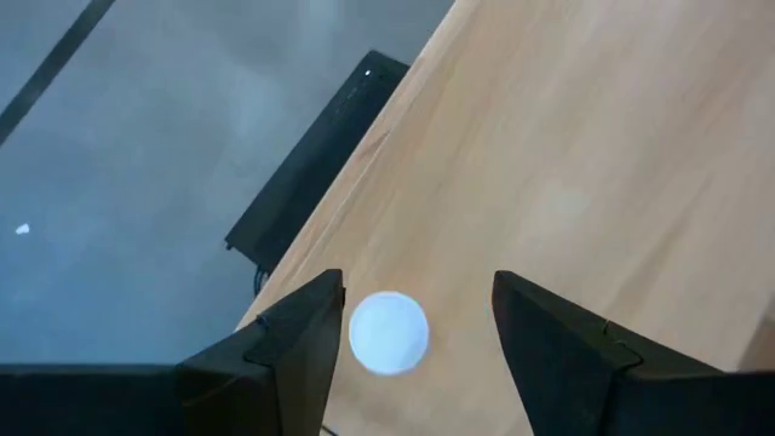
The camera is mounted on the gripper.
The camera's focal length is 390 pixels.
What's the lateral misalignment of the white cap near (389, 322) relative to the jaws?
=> left: 0.4 inches
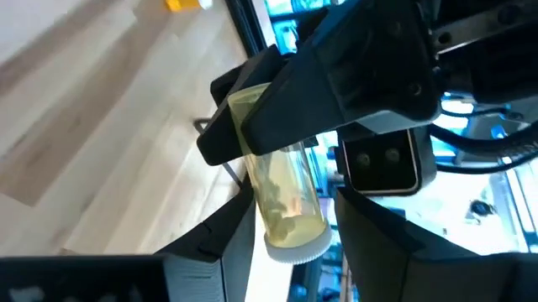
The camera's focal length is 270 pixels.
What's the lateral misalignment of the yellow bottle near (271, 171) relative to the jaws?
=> left: 0.4 inches
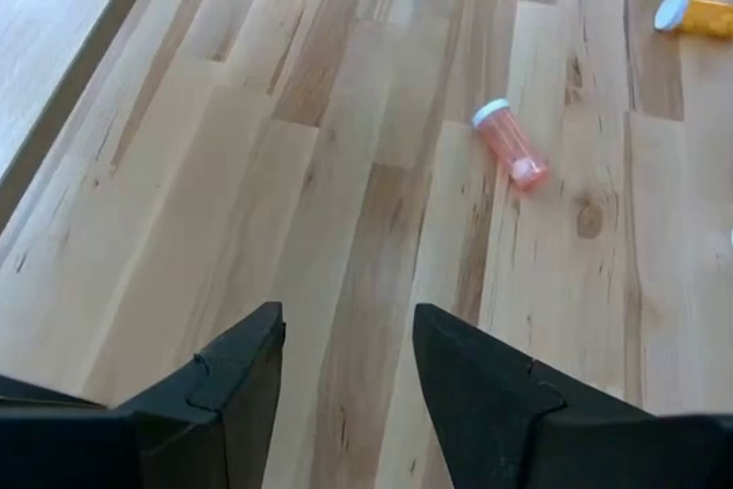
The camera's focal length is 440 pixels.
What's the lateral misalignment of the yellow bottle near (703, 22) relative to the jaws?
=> right: 11.6 inches
